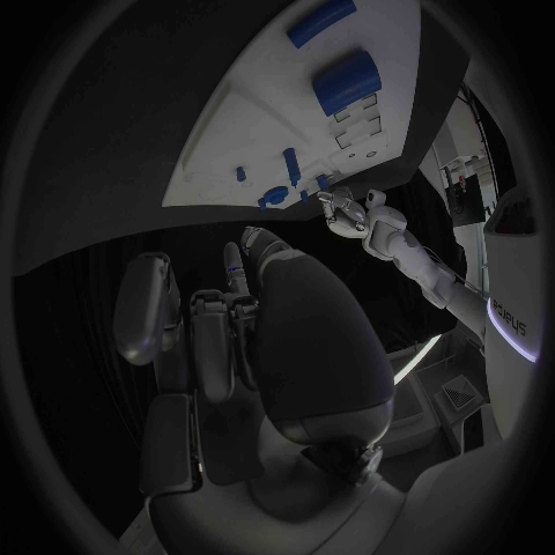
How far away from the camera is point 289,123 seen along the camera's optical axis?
151 millimetres

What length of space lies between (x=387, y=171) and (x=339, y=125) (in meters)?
0.36

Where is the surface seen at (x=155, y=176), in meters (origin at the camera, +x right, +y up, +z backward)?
(-0.166, 0.114, -0.163)

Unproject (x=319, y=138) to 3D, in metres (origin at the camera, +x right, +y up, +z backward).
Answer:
(0.069, 0.168, -0.192)

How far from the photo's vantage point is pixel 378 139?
193mm

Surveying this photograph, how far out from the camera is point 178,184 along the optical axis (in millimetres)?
197

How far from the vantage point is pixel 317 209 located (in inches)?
26.38

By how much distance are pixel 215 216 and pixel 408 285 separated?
1.32 meters

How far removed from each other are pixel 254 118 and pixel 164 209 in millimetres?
233

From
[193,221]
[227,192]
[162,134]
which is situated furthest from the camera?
[193,221]

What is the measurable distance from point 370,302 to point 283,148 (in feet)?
3.55

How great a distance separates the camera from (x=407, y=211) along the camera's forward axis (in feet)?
3.03

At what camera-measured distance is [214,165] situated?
0.17 metres

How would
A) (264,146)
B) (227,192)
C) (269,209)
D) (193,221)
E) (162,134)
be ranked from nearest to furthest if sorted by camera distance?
(162,134) < (264,146) < (227,192) < (193,221) < (269,209)

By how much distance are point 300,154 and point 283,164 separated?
0.100ft

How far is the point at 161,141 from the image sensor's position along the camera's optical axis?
0.12 metres

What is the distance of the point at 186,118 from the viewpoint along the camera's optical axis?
0.11 m

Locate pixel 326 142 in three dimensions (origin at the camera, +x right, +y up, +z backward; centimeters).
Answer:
(8.6, 17.5, -20.7)

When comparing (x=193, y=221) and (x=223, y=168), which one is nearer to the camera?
(x=223, y=168)

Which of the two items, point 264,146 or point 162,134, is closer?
point 162,134

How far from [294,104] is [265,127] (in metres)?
0.04

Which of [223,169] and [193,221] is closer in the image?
[223,169]

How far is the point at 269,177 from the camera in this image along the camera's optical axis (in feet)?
0.92
